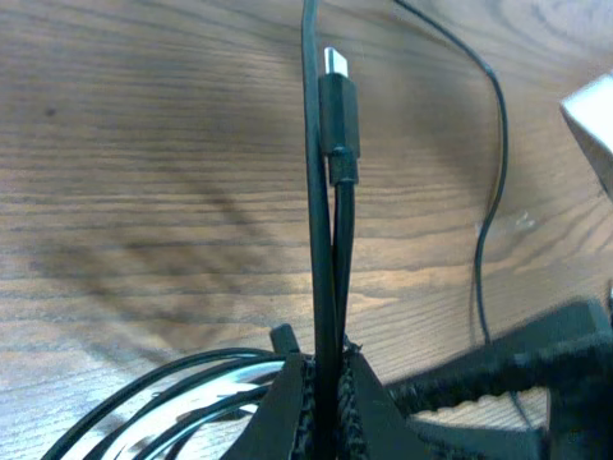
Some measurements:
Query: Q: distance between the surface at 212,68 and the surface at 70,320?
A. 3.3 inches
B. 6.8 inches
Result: B.
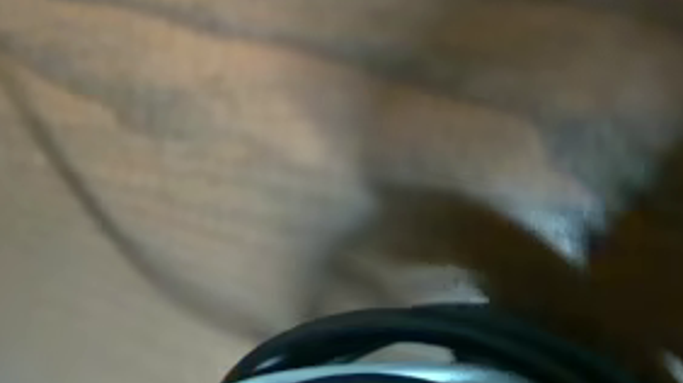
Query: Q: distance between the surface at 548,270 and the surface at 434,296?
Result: 0.7 inches
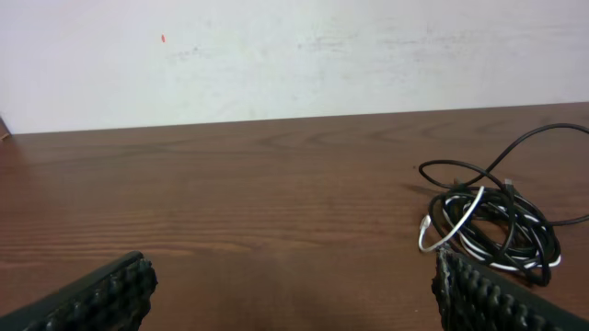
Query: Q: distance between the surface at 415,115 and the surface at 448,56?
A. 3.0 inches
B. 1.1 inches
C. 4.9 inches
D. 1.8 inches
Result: C.
